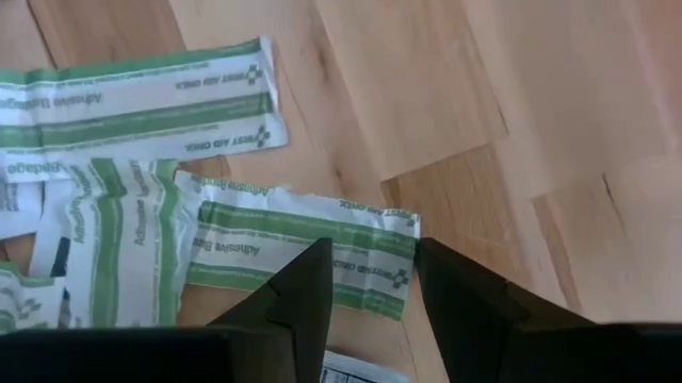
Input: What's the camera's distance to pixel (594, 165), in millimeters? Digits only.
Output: 110
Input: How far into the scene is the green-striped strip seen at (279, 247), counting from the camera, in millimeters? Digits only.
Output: 111
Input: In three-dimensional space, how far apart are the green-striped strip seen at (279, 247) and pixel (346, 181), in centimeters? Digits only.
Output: 3.0
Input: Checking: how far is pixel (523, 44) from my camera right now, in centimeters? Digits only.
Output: 10.9
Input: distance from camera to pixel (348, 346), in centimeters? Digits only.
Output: 11.2
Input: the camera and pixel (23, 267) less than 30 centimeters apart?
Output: Yep
